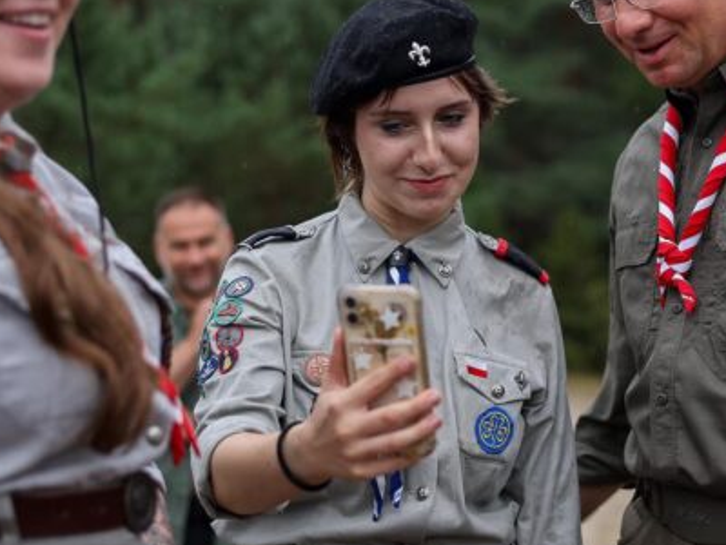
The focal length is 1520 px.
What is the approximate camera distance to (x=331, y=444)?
2708 mm

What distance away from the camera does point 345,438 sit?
8.73 feet

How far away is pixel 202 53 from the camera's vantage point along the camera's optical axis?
24.2m

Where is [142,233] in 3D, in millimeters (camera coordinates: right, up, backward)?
(-2990, 532, -20749)

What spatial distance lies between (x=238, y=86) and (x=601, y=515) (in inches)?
513

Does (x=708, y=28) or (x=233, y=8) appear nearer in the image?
(x=708, y=28)

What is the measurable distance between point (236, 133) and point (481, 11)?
901 cm

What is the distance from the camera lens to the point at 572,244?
27.1 metres

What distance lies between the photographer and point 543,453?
3.59 meters

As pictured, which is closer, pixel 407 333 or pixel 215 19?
pixel 407 333

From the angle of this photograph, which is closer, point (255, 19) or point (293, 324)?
point (293, 324)

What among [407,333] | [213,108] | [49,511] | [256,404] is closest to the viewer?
[49,511]

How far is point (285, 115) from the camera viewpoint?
23658 millimetres

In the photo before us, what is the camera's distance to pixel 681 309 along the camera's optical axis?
3.68 m

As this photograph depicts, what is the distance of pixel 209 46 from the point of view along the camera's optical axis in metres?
25.3

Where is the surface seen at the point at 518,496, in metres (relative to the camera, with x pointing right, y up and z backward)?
(0.36, -0.52, -3.58)

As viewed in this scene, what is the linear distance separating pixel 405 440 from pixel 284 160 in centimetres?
2059

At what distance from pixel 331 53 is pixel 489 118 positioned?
46 centimetres

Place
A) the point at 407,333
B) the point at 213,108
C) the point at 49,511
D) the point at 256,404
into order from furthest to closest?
the point at 213,108
the point at 256,404
the point at 407,333
the point at 49,511

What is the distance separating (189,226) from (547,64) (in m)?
23.5

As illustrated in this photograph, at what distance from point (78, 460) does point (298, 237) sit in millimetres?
1553

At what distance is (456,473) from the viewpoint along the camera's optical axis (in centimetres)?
337

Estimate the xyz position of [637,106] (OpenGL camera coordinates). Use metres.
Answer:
(5.40, 3.26, -29.67)
